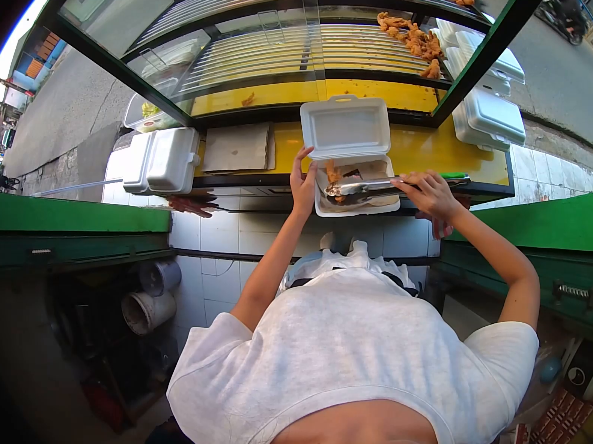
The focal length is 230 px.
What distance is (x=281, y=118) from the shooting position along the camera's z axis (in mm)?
544

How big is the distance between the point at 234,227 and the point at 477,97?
54.37 inches

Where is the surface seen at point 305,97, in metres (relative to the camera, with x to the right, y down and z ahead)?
(0.016, -0.295, 0.493)

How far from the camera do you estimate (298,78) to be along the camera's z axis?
0.561m

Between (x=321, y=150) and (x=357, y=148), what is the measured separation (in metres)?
0.082

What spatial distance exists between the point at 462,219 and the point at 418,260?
1036 millimetres

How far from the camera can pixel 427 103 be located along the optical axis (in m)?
0.457

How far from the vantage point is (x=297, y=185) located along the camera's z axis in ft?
1.524

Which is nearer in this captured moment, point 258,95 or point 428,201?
point 428,201

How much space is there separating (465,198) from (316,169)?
430mm

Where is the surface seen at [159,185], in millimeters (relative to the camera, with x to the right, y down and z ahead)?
(-368, -95, 534)

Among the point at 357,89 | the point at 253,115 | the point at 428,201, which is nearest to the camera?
the point at 428,201

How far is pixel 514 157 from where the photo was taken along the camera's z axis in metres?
1.125

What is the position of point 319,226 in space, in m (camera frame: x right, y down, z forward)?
(0.141, 0.028, 1.406)

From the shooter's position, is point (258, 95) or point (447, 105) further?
point (258, 95)

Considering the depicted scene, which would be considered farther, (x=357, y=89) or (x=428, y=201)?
(x=357, y=89)

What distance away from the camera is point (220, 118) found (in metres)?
0.565

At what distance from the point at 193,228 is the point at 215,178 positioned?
3.401 feet

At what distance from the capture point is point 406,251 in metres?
1.257

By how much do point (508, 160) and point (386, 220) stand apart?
0.863 m

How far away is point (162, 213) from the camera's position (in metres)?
1.385

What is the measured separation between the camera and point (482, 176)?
489 mm

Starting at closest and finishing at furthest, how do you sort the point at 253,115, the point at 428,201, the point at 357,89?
the point at 428,201
the point at 357,89
the point at 253,115
